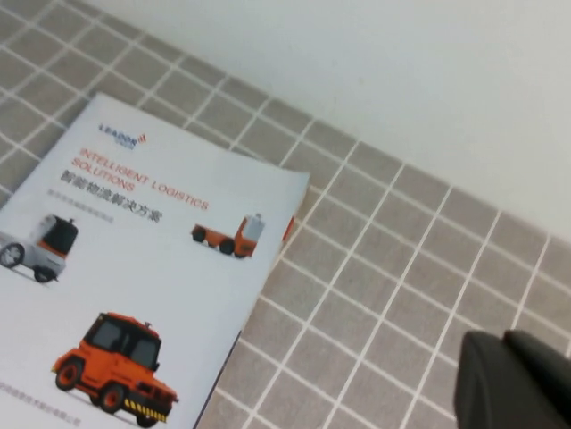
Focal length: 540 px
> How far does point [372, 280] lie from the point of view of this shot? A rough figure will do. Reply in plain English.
The picture puts point [372, 280] at a depth of 46cm.
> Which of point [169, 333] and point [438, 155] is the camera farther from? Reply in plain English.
Of point [169, 333] and point [438, 155], the more distant from the viewpoint is point [438, 155].
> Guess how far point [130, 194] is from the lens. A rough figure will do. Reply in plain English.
Point [130, 194] sits 46cm from the camera.
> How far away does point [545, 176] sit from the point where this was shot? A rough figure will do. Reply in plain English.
Measured from the camera, point [545, 176] is 46cm away.
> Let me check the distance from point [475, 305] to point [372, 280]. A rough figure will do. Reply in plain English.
Going straight from point [475, 305] to point [372, 280] covers 9cm.
